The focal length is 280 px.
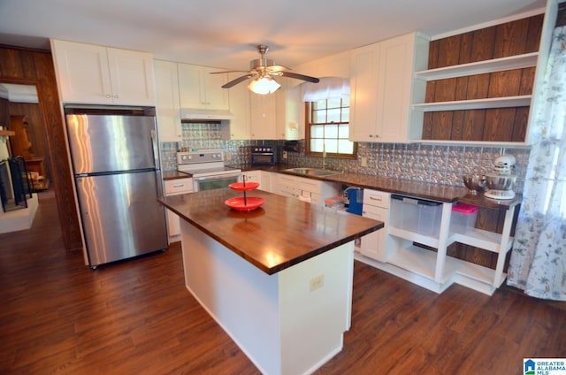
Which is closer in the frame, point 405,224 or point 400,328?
point 400,328

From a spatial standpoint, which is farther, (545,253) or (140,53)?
(140,53)

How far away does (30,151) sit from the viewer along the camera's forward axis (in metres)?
7.77

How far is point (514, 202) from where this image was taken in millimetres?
2207

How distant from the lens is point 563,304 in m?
2.29

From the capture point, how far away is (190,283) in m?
2.57

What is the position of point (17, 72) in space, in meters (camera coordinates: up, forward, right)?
(1.24, 2.99, -2.89)

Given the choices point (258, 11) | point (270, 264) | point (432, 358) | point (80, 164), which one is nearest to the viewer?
point (270, 264)

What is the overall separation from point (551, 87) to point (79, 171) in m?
4.27

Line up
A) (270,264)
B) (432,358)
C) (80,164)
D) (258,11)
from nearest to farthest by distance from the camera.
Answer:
(270,264), (432,358), (258,11), (80,164)

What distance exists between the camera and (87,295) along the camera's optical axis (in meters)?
2.56

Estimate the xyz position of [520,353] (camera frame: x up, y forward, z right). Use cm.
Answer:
(-110, 183, 158)

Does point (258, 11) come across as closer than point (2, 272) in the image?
Yes

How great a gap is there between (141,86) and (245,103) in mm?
1584

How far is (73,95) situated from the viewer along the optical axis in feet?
9.19

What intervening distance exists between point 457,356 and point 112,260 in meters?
3.37

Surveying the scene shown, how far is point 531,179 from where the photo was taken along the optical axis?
2277 mm

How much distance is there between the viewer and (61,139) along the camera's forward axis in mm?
3293

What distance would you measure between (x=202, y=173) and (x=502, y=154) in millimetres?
3294

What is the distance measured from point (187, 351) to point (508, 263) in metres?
2.90

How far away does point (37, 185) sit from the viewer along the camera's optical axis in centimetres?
710

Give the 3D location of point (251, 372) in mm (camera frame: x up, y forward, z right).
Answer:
(-1154, 1715, -195)

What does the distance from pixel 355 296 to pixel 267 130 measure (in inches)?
110
